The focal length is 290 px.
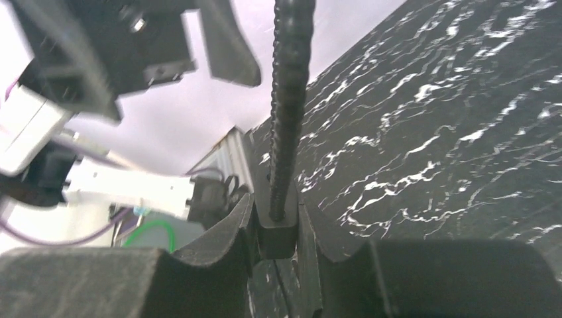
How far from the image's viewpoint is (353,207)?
47.4 centimetres

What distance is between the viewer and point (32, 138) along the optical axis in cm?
35.8

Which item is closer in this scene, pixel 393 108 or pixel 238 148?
pixel 393 108

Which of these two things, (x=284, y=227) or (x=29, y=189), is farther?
(x=29, y=189)

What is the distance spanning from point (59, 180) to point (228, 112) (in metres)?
0.439

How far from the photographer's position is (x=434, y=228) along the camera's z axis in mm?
382

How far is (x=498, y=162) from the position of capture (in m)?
0.373

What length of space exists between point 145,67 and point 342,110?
0.450 metres

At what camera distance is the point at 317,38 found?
71.7cm

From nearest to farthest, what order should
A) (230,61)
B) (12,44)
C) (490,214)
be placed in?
1. (230,61)
2. (490,214)
3. (12,44)

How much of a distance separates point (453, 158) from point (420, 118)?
0.311 ft

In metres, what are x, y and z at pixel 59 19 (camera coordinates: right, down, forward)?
(-0.115, -0.074, 0.147)

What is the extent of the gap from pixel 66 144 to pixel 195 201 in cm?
22.6

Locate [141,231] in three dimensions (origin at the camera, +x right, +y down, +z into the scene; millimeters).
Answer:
(-430, 214, 878)

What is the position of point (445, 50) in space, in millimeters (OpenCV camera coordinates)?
(296, -200, 512)

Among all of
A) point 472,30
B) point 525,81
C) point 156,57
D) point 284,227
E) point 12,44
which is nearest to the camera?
point 284,227

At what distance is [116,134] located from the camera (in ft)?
2.439

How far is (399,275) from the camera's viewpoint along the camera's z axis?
3.4 cm

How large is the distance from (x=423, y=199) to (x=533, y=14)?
0.342 m

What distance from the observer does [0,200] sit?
417 millimetres

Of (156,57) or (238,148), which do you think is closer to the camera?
(156,57)

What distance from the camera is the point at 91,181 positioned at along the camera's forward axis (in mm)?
453

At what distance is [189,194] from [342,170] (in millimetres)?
276
